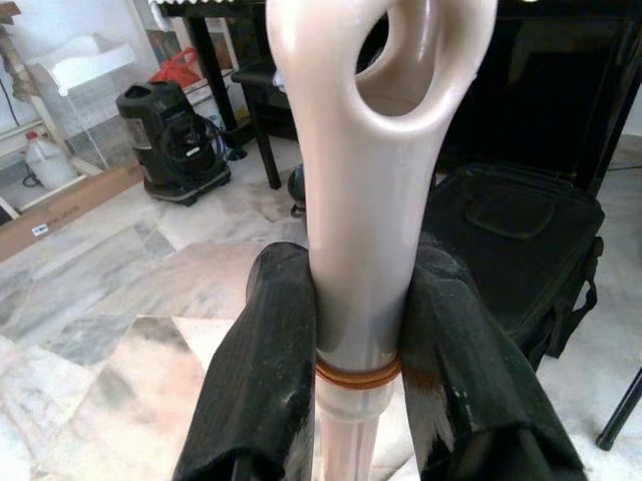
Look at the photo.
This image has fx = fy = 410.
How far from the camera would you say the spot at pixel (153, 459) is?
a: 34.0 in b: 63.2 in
a
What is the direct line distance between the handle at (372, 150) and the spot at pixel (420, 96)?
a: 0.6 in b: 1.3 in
a
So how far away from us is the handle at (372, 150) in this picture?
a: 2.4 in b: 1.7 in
a
